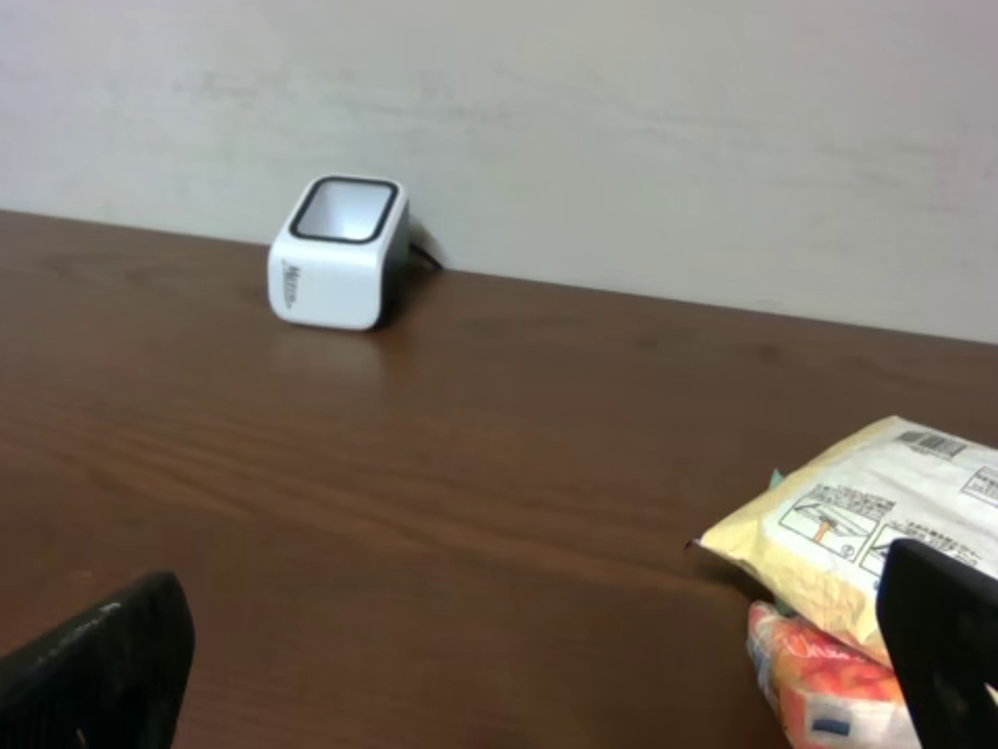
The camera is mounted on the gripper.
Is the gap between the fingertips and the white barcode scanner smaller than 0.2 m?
no

